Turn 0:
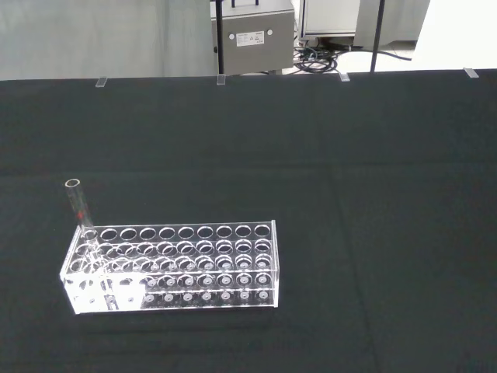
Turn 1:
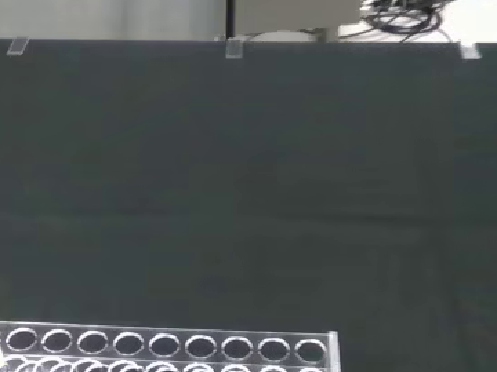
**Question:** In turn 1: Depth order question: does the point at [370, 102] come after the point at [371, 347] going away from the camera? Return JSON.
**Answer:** {"result": true}

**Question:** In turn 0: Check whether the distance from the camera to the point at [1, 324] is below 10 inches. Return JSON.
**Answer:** {"result": false}

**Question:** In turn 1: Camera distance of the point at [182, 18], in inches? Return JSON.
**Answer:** {"result_in": 69.9}

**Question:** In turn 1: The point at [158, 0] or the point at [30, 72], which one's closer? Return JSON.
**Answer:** {"result": "point at [30, 72]"}

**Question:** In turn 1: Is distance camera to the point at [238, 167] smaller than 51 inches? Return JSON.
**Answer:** {"result": true}

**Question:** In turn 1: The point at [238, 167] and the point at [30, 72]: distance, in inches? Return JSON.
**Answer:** {"result_in": 11.7}

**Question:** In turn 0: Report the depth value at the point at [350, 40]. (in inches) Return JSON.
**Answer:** {"result_in": 101.7}

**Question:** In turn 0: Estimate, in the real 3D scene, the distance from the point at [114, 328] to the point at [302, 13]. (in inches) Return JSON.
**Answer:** {"result_in": 88.3}

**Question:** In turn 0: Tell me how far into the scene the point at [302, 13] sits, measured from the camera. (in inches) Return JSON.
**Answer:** {"result_in": 98.0}

